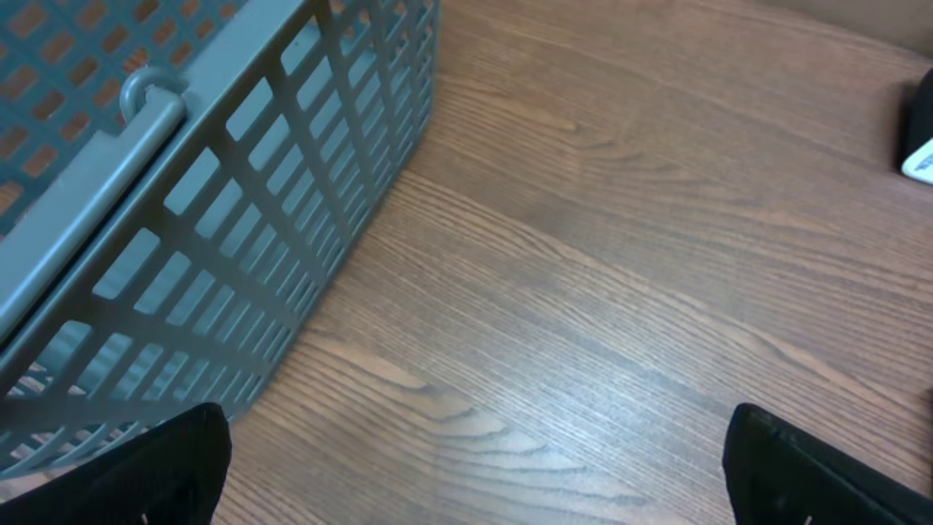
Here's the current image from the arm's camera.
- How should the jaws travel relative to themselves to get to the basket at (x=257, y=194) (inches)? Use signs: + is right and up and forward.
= -3.8, 0.2, 5.4
